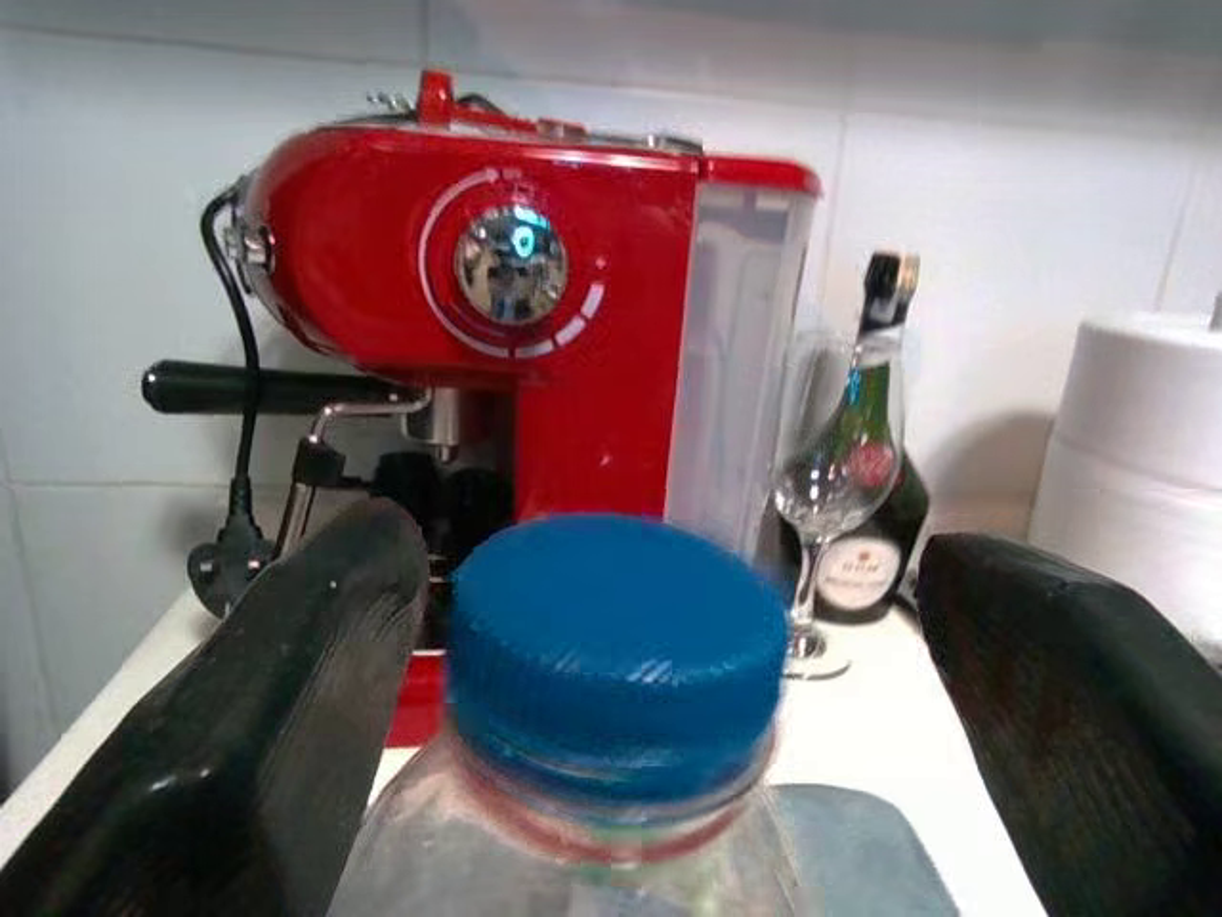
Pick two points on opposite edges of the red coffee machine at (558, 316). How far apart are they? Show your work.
Physical span ≈ 26.0 cm
Opposite edges: (229, 232), (780, 374)
Span in pixels = √((780 − 229)² + (374 − 232)²) = 569 px
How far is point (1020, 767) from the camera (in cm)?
7.7
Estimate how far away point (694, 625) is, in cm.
8.0
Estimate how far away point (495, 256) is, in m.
0.30
